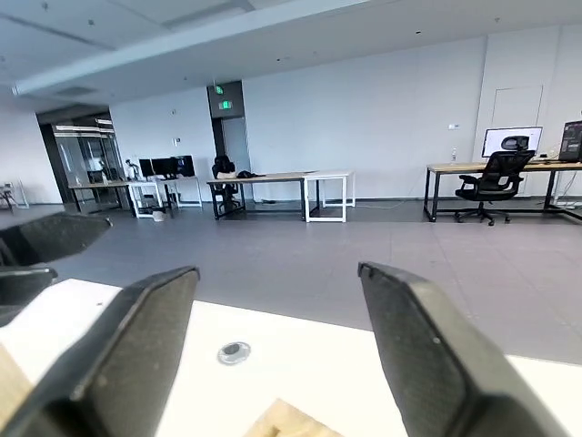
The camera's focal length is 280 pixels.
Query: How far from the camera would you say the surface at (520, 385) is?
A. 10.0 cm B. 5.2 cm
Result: B
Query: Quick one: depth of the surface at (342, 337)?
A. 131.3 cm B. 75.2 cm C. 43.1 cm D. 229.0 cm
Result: C
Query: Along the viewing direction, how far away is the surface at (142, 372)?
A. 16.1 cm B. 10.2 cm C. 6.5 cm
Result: C
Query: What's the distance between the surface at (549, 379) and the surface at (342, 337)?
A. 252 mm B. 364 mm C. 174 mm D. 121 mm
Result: A
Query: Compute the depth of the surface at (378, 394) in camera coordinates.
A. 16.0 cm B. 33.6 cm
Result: B
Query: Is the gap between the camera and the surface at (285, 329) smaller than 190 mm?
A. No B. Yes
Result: A
